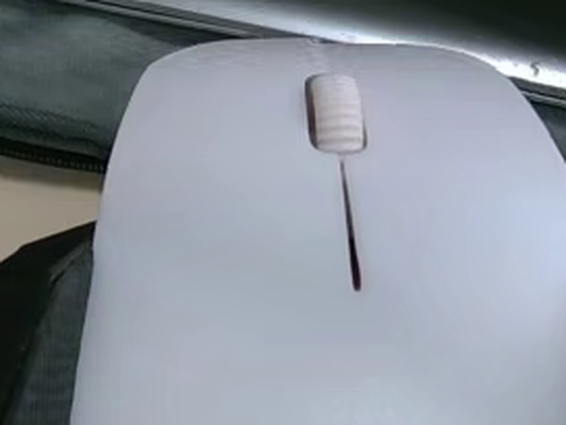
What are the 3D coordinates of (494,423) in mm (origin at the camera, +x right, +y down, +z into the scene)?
(19, 18, 73)

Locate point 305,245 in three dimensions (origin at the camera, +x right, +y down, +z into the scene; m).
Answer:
(0.002, 0.003, 0.082)

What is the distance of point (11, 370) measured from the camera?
0.215ft

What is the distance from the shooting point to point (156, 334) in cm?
7.6

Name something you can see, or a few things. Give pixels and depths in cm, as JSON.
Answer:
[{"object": "open laptop bag", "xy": [46, 40], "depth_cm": 19.7}]

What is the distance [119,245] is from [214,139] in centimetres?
1.8

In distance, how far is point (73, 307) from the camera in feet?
0.256

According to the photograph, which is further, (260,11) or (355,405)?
(260,11)

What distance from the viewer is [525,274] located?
0.271 feet

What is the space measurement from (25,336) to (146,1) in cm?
14.5

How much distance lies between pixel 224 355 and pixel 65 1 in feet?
0.496

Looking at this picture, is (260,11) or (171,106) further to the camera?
(260,11)

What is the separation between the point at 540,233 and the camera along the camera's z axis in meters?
0.086

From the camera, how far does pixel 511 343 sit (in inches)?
3.06

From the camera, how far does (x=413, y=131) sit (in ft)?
0.313

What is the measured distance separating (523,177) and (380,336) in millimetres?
28

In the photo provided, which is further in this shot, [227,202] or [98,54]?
[98,54]

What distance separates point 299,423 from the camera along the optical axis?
72 mm
